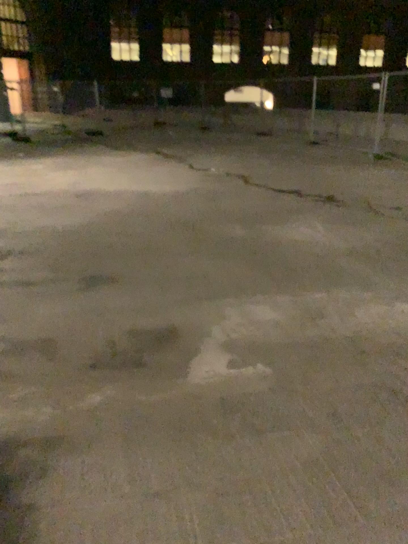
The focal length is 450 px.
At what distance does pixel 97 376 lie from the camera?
235 centimetres

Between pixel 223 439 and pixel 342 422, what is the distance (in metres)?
0.54

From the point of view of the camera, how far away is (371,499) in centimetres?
162

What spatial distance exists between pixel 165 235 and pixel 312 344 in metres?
2.51

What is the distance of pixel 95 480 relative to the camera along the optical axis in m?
1.70

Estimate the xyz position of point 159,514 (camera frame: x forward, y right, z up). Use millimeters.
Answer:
(1560, -150, -851)

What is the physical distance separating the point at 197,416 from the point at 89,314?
1.26 meters

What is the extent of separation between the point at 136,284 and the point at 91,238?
56.1 inches

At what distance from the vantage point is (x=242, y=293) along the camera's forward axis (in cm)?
341

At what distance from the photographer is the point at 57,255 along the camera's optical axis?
4207mm

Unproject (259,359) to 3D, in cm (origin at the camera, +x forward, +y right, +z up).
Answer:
(254, 31, -52)

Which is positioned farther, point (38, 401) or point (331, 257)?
point (331, 257)

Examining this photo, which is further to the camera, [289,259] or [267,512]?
[289,259]

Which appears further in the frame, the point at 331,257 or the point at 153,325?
the point at 331,257

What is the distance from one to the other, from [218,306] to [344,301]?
91 cm

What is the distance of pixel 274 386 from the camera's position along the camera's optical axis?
228 centimetres

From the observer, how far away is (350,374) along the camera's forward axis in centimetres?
239

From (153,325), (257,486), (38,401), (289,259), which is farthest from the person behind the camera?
(289,259)

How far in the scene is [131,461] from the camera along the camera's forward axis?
5.86 ft

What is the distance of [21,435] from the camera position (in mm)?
1909

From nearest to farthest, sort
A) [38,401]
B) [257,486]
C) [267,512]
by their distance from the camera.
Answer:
[267,512] < [257,486] < [38,401]

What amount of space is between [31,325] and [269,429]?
1666 mm

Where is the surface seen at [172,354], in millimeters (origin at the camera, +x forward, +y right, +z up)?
(2580, -176, -504)
